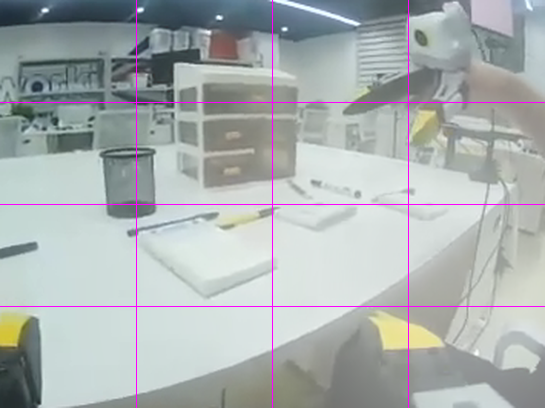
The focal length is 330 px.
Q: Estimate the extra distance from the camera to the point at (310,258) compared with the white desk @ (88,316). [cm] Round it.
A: 14 centimeters
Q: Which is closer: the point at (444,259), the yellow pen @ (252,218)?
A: the point at (444,259)
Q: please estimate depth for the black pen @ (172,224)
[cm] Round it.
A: 40 centimeters
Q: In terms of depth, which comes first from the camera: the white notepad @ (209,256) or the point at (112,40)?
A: the white notepad @ (209,256)
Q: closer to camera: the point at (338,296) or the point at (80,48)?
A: the point at (338,296)
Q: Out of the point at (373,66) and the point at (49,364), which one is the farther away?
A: the point at (373,66)
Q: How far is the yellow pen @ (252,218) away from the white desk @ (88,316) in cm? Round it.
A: 29 centimeters
